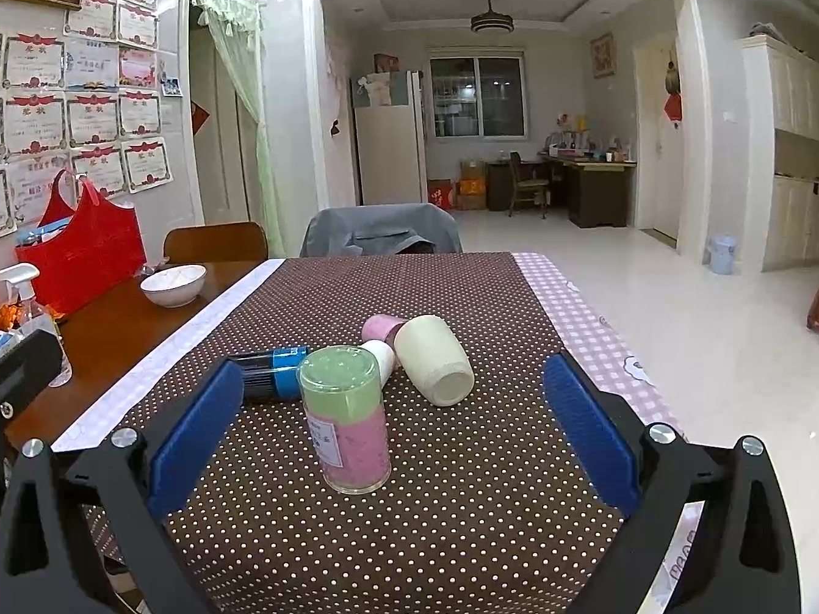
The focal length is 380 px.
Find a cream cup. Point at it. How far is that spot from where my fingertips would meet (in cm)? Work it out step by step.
Where the fingertips would meet: at (396, 357), depth ≈ 12.9 cm
Cream cup: at (434, 360), depth ≈ 40.6 cm
Forward = object depth - fingertip depth = 40.6 - 12.9 = 27.7 cm
Right of the fingertips ≈ 4.5 cm
Down from the fingertips ≈ 8.3 cm
Distance = √(forward² + right² + down²) = √(27.7² + 4.5² + 8.3²) = 29.3 cm
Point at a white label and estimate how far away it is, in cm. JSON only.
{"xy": [325, 443], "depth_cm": 27.8}
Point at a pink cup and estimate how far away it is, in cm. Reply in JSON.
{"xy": [382, 329], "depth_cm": 49.6}
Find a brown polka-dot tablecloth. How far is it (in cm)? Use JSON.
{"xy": [453, 516], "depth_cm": 26.4}
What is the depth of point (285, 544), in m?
0.23
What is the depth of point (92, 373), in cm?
46.4
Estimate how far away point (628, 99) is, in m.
3.35
